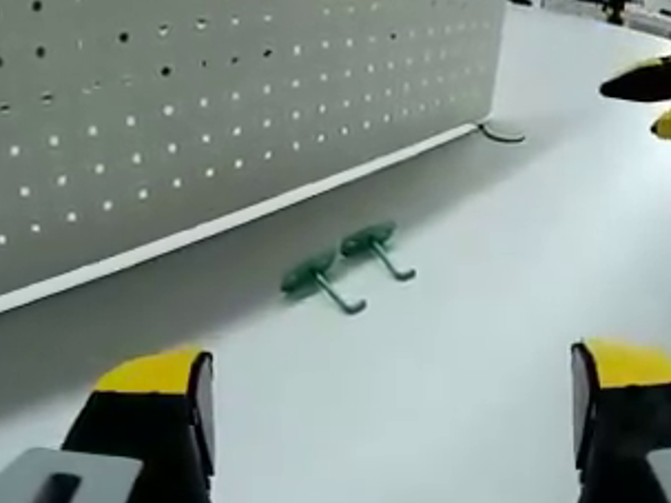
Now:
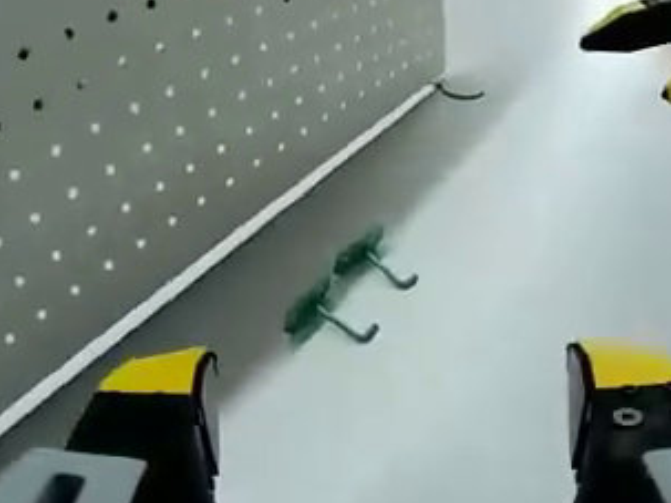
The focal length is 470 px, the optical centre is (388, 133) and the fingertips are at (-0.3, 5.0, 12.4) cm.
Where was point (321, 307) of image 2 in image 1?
[321, 277]
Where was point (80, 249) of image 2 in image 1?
[86, 182]
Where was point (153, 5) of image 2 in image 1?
out of view
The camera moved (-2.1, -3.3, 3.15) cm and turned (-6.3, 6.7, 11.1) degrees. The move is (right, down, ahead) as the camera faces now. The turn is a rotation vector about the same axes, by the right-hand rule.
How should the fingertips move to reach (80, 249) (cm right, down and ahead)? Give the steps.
In image 1: (86, 182)
Lens distortion: too large to triangulate
Depth by eye ~ 21.2 cm
Right of the camera ~ -16.9 cm
Down from the camera ~ 6.4 cm
Offset = (right, down, depth) - fingertips = (-16.9, 6.4, 21.2) - (-0.3, 5.0, 12.4) = (-16.6, 1.4, 8.8) cm
Between the fingers? no
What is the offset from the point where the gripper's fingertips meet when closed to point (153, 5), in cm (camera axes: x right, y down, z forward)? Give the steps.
In image 1: out of view, so can't triangulate
Depth by eye ~ 22.5 cm
Right of the camera ~ -12.7 cm
Down from the camera ~ -6.9 cm
Offset = (right, down, depth) - fingertips = (-12.7, -6.9, 22.5) - (-0.3, 5.0, 12.4) = (-12.4, -11.9, 10.1) cm
Between the fingers? no
